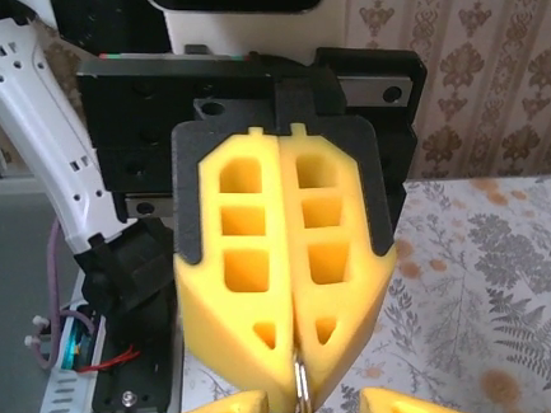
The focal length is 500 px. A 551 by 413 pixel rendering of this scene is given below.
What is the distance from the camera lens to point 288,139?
0.128 metres

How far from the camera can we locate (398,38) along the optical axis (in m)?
0.693

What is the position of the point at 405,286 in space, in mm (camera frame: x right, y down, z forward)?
(159, 98, 596)

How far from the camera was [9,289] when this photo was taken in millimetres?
593

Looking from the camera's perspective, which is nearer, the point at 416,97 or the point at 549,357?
the point at 416,97

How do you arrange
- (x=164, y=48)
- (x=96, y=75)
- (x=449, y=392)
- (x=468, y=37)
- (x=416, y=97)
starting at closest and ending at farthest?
(x=96, y=75) → (x=416, y=97) → (x=164, y=48) → (x=449, y=392) → (x=468, y=37)

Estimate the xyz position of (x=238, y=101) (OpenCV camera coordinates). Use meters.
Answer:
(-0.010, -0.029, 0.140)

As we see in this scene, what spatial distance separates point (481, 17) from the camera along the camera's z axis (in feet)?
2.239

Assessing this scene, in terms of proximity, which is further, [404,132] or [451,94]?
[451,94]

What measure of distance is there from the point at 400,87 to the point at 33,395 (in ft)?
1.583

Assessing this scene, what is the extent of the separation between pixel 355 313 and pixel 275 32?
9.1cm

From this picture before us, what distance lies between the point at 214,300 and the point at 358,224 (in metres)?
0.038

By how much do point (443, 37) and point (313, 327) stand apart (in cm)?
68.8

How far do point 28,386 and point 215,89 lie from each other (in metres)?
0.469

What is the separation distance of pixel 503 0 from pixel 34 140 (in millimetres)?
612

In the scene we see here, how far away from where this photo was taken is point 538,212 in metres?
0.707

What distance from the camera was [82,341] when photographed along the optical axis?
537mm

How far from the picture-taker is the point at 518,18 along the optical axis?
2.252ft

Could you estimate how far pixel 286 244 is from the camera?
0.114 metres

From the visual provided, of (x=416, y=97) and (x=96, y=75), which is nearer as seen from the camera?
(x=96, y=75)

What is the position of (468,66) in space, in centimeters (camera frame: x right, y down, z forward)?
(28.9, -20.9, 72.8)

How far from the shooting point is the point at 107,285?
0.444 meters

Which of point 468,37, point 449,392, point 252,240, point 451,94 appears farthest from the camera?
point 451,94
